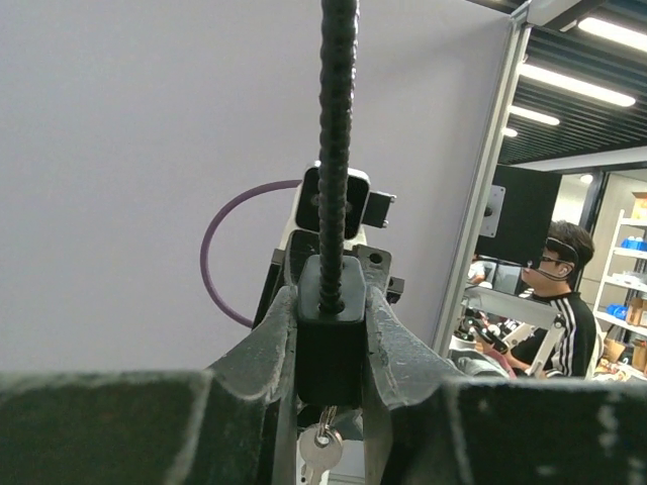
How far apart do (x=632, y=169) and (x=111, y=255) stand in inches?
198.45

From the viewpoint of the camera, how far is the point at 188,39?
73.0cm

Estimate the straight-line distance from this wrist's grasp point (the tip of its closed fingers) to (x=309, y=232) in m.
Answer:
0.104

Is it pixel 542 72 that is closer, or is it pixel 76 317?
pixel 76 317

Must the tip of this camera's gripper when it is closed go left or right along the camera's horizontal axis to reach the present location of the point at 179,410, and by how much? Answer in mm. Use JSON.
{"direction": "left", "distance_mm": 17}

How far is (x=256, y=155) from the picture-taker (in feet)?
2.503

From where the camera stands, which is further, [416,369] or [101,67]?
[101,67]

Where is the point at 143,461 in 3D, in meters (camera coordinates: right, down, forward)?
(-0.014, 0.017, 0.034)

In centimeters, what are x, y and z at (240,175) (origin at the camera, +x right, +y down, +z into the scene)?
(-14.5, -11.7, 76.5)

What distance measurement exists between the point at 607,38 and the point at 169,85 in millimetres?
3213

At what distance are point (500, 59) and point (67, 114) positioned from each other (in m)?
0.755

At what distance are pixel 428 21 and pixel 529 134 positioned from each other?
4.602 meters

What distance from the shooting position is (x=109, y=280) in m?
0.766

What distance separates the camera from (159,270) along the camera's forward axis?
30.42 inches

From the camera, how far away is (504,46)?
0.770 m

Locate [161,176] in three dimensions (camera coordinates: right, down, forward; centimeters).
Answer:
(-27.7, -11.3, 75.3)

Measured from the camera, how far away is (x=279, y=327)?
105 millimetres

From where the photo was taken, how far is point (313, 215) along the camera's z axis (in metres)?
0.267

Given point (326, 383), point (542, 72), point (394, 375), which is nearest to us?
point (394, 375)

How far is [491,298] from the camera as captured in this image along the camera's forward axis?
1.062 meters

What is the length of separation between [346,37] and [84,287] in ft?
2.657

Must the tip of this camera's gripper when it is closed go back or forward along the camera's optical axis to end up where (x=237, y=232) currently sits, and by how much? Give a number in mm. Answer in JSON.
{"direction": "forward", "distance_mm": 628}

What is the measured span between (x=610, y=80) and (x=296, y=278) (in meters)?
4.138

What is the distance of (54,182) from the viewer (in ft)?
2.425

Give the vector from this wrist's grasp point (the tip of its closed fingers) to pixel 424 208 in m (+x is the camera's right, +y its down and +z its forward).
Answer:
(0.182, -0.080, 0.647)

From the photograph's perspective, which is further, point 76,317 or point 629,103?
point 629,103

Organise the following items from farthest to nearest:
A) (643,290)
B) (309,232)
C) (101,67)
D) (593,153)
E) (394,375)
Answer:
(593,153)
(643,290)
(101,67)
(309,232)
(394,375)
